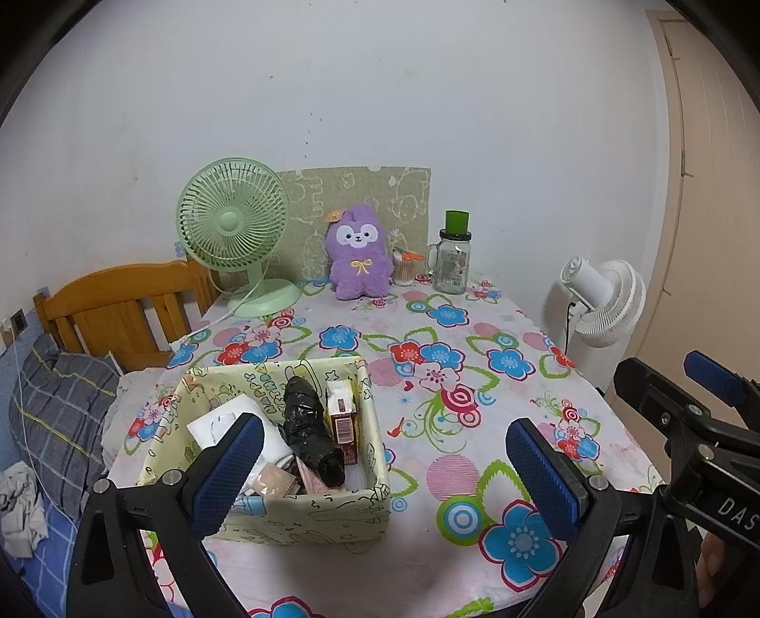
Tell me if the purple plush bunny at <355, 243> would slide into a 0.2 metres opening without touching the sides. Yes.
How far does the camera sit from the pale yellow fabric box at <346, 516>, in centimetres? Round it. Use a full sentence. From where the picture was taken, the pale yellow fabric box at <346, 516> is about 17 centimetres away.
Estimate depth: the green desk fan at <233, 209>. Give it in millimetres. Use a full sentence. Relative to the camera, the green desk fan at <233, 209> sits at a depth of 418 millimetres.
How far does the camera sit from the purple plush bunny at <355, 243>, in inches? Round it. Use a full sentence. From the lens, the purple plush bunny at <355, 243> is about 24 inches away.
